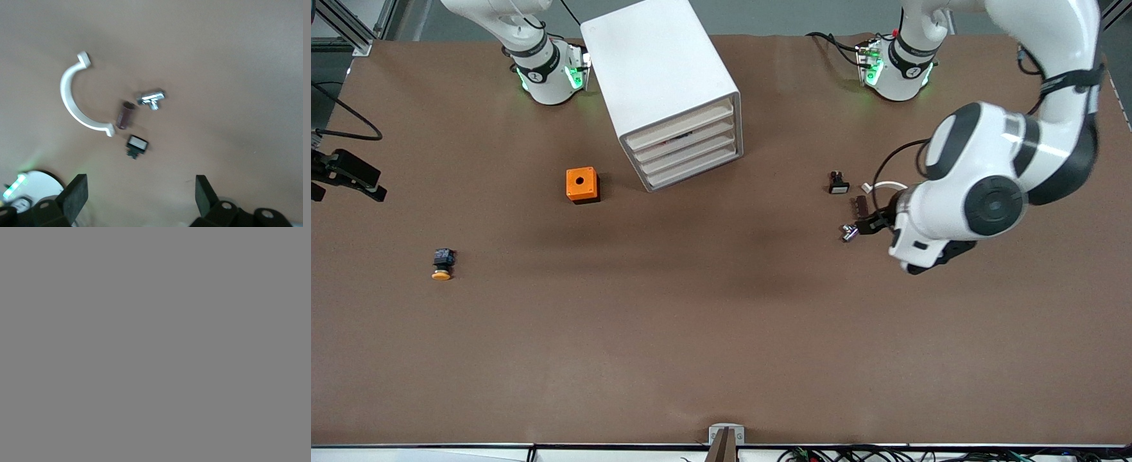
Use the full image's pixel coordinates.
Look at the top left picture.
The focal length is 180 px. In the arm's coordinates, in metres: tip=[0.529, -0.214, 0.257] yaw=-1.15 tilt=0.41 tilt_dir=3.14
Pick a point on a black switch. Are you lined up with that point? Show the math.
Black switch: pixel (136, 146)
Where the gripper would land: (168, 91)
Offset right in the picture ≈ -0.073 m
Offset up in the picture ≈ -0.133 m
Picture right, in the arm's axes = (cos(yaw), sin(yaw)) = (cos(-1.15), sin(-1.15)) = (0.408, -0.913)
Picture up, in the arm's axes = (-sin(yaw), cos(yaw)) = (0.913, 0.408)
Move = offset right · picture right + offset up · picture up = -0.073 · (0.408, -0.913) + (-0.133) · (0.913, 0.408) = (-0.151, 0.012) m
Goal = tip + move = (0.529, -0.214) + (-0.151, 0.012) = (0.378, -0.202) m
Distance to move = √((-0.151)² + 0.012²) = 0.151 m
Lined up (within 0.02 m)? 0.151 ≥ 0.02, so no
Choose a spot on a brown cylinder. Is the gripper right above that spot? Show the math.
Brown cylinder: pixel (125, 115)
Where the gripper would land: (168, 91)
Offset right in the picture ≈ -0.094 m
Offset up in the picture ≈ -0.051 m
Picture right, in the arm's axes = (cos(yaw), sin(yaw)) = (cos(-1.15), sin(-1.15)) = (0.408, -0.913)
Picture up, in the arm's axes = (-sin(yaw), cos(yaw)) = (0.913, 0.408)
Move = offset right · picture right + offset up · picture up = -0.094 · (0.408, -0.913) + (-0.051) · (0.913, 0.408) = (-0.085, 0.065) m
Goal = tip + move = (0.529, -0.214) + (-0.085, 0.065) = (0.444, -0.149) m
Distance to move = √((-0.085)² + 0.065²) = 0.107 m
Lined up (within 0.02 m)? 0.107 ≥ 0.02, so no
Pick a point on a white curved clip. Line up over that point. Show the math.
White curved clip: pixel (69, 100)
Where the gripper would land: (168, 91)
Offset right in the picture ≈ -0.237 m
Offset up in the picture ≈ -0.031 m
Picture right, in the arm's axes = (cos(yaw), sin(yaw)) = (cos(-1.15), sin(-1.15)) = (0.408, -0.913)
Picture up, in the arm's axes = (-sin(yaw), cos(yaw)) = (0.913, 0.408)
Move = offset right · picture right + offset up · picture up = -0.237 · (0.408, -0.913) + (-0.031) · (0.913, 0.408) = (-0.125, 0.204) m
Goal = tip + move = (0.529, -0.214) + (-0.125, 0.204) = (0.404, -0.010) m
Distance to move = √((-0.125)² + 0.204²) = 0.239 m
Lined up to begin with (within 0.02 m)? 0.239 ≥ 0.02, so no
